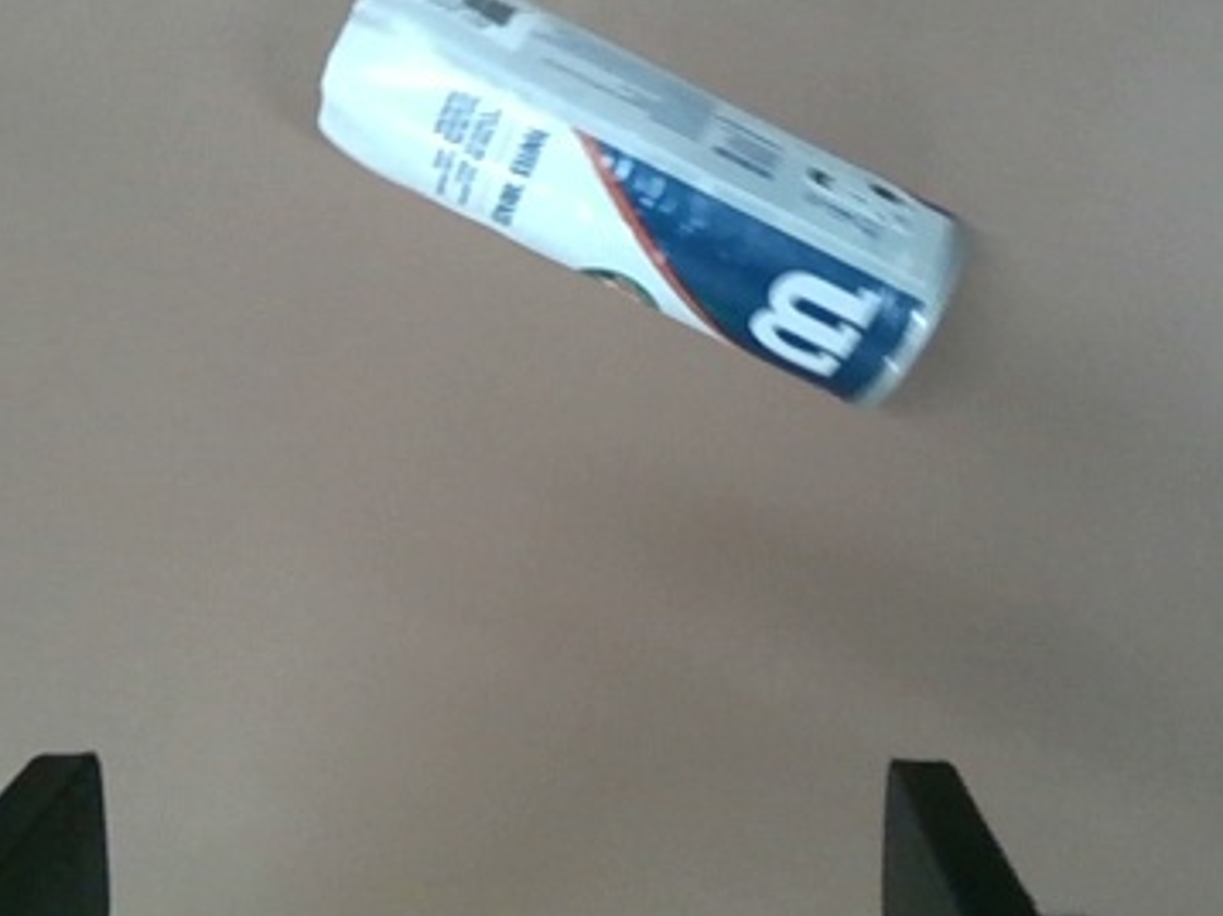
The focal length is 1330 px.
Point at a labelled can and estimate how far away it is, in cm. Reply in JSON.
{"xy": [466, 90], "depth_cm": 42.8}
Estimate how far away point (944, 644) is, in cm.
52.8
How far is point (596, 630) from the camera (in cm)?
53.9
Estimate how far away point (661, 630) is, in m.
0.54
